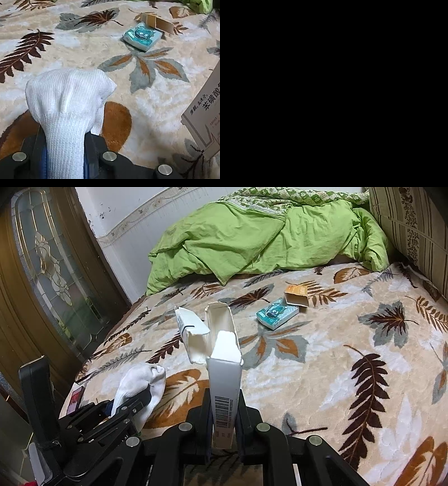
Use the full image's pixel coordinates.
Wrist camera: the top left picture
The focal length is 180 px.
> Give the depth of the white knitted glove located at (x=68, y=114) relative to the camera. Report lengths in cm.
roughly 9.0 centimeters
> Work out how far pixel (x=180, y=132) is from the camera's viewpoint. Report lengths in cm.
roughly 20.3 centimeters
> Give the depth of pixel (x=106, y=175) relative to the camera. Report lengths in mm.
roughly 76 millimeters
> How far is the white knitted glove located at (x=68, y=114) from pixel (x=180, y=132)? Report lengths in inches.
roughly 6.3 inches
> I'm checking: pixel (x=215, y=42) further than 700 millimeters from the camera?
nope
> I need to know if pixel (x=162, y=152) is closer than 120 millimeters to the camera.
nope
